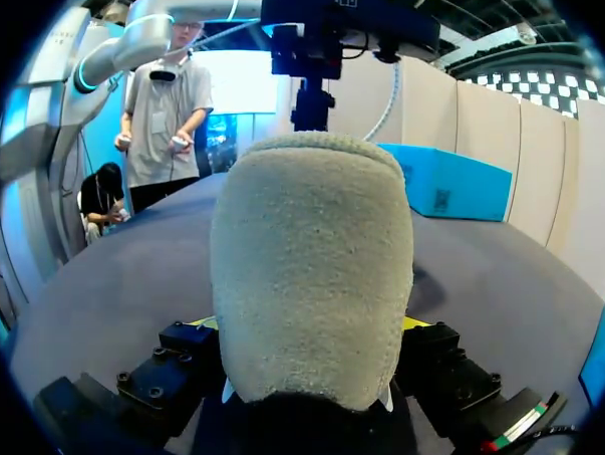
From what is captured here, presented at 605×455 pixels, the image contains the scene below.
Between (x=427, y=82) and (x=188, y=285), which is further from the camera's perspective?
(x=427, y=82)

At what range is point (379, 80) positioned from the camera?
1.457 metres

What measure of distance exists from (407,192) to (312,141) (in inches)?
18.35

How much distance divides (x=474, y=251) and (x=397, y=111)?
5.741ft

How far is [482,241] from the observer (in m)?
0.275

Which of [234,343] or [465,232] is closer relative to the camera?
[234,343]

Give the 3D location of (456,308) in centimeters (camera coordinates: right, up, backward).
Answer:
(14.0, -7.3, -14.5)

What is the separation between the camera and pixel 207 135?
192.6 centimetres

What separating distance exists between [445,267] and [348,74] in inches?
76.61

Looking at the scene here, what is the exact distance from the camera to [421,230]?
31.4cm

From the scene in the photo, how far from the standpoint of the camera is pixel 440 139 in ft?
5.373

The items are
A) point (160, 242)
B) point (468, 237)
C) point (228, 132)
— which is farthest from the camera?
point (228, 132)

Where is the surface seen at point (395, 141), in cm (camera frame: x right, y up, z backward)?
(80.9, 76.7, -162.0)

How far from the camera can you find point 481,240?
277 millimetres

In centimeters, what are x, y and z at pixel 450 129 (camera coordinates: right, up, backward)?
(151.7, 104.3, -161.6)

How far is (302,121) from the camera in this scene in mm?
185

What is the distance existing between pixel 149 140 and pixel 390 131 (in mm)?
1761

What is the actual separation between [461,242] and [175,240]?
0.442 metres

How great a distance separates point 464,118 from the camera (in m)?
1.522

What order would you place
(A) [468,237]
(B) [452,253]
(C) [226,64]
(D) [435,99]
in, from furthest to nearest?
(D) [435,99], (C) [226,64], (A) [468,237], (B) [452,253]

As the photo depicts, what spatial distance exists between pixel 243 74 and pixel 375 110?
1.211 metres

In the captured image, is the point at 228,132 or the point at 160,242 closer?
the point at 160,242

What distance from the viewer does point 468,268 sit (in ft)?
0.667
